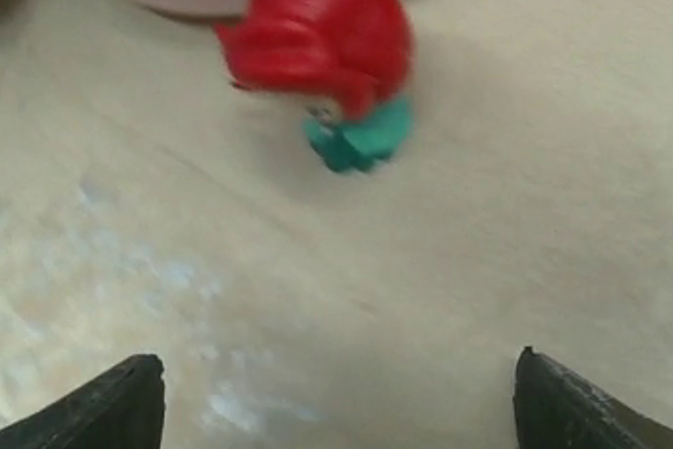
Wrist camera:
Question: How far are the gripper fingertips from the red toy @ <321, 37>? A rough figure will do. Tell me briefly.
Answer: The Euclidean distance from the gripper fingertips to the red toy @ <321, 37> is 6 cm.

